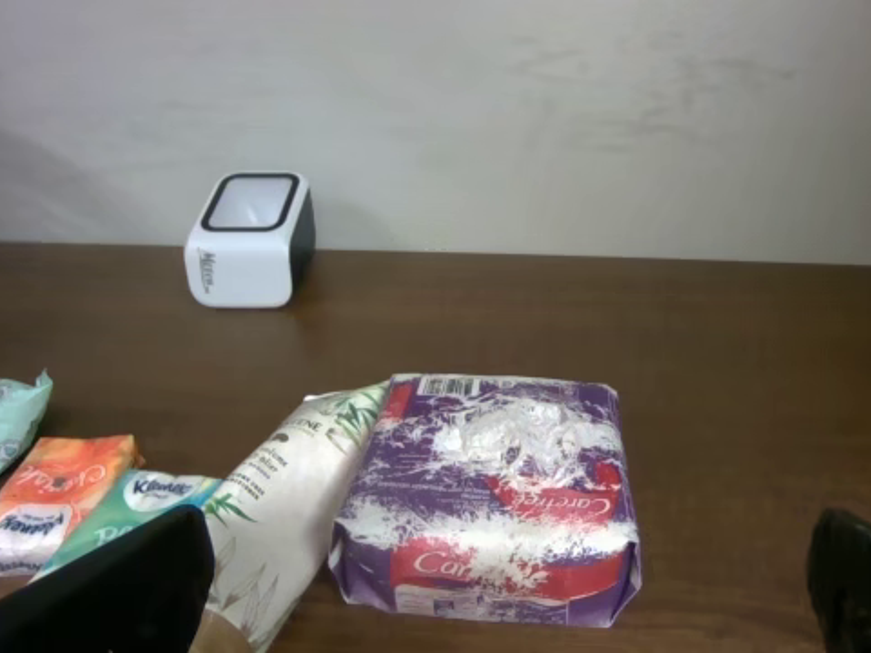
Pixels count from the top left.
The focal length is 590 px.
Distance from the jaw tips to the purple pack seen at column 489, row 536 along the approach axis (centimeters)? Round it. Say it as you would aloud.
Eleven centimetres
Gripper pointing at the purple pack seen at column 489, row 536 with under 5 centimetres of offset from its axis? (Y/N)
N
